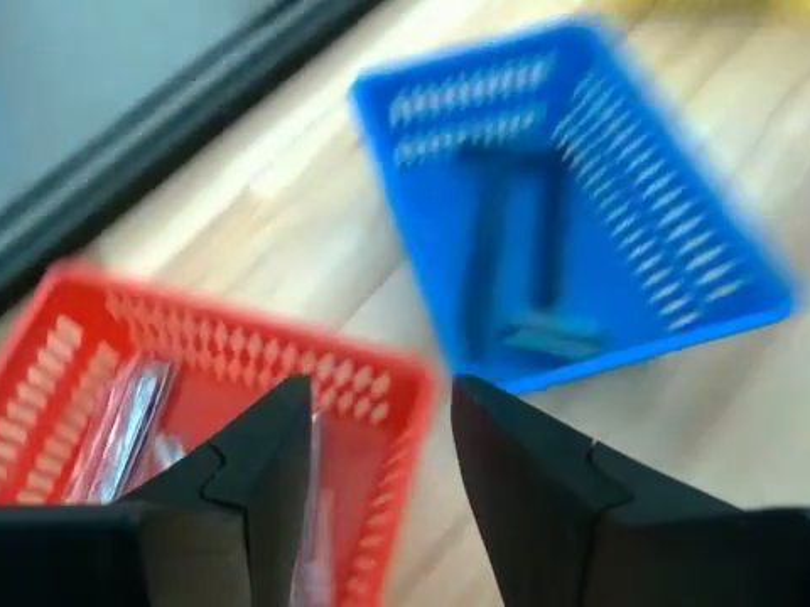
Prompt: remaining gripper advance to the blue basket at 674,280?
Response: About 11.3 cm.

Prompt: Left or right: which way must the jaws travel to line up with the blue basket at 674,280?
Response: Right.

